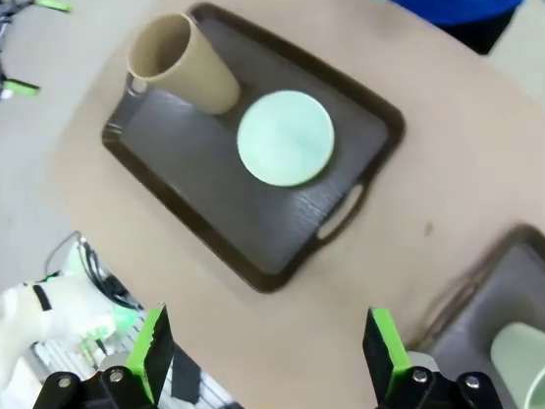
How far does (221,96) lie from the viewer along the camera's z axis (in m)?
0.456

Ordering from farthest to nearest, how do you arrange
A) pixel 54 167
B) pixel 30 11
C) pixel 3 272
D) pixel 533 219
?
pixel 30 11 > pixel 3 272 > pixel 54 167 > pixel 533 219

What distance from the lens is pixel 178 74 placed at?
1.153 feet

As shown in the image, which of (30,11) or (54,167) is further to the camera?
(30,11)

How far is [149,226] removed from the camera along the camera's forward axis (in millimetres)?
526

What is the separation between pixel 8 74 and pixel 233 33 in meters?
2.614

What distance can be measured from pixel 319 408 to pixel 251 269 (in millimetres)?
216

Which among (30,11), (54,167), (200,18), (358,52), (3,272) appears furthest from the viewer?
(30,11)

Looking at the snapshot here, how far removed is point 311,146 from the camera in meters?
0.404

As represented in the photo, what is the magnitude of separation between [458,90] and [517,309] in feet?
0.950

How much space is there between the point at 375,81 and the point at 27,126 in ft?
7.458

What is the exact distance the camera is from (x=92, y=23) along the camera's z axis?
181.0cm

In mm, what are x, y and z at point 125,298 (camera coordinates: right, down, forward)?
(-301, 190, 669)

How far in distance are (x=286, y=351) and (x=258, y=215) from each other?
0.186m

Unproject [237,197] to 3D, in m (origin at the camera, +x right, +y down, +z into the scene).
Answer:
(-0.048, -0.010, 0.481)

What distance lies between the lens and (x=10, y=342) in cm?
42.8

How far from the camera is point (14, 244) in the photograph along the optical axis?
1848mm

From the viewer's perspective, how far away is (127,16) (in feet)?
5.626

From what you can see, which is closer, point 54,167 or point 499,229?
point 499,229

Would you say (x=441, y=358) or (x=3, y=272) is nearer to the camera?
(x=441, y=358)

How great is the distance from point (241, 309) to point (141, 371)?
15.28 inches

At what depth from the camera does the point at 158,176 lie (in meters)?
0.522

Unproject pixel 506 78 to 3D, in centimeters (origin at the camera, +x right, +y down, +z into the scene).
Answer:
(31.5, -17.4, 38.9)
